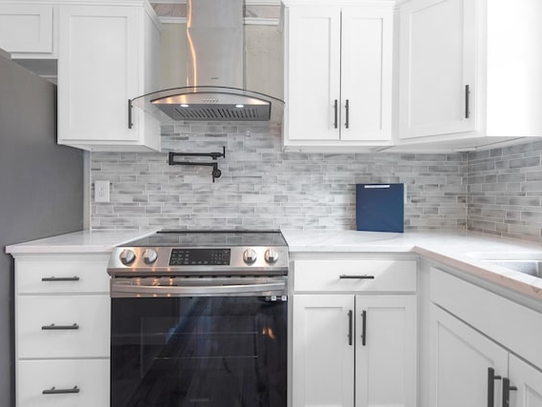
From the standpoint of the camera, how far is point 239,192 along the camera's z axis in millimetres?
2300

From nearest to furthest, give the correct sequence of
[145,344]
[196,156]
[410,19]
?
[145,344] < [410,19] < [196,156]

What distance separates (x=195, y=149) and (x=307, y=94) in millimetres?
819

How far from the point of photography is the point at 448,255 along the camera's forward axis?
1.33 meters

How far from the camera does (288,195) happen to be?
7.55 ft

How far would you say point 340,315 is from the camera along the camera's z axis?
5.36ft

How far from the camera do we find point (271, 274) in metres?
1.58

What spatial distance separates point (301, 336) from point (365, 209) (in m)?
0.96

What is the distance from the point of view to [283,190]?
230 cm

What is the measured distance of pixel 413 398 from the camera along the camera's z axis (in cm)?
163

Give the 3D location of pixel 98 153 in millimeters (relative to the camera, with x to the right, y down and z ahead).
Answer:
(-1110, -319, 2281)

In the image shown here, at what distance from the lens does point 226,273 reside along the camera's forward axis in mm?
1570

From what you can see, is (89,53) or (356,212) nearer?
(89,53)

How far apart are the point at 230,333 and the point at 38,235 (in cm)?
111

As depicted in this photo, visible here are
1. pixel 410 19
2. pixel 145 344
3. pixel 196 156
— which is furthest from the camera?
pixel 196 156

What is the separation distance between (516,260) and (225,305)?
1224 mm

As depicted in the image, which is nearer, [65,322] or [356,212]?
[65,322]

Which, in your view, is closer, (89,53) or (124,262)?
(124,262)

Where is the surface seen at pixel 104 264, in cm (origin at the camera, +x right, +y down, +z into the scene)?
(-77, 28, 164)

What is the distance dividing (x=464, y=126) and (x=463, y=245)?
22.3 inches

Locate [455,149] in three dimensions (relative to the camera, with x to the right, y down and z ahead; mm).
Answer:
(1128, -331, 2126)

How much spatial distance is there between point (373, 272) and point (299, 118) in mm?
895

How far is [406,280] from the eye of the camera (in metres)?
1.64
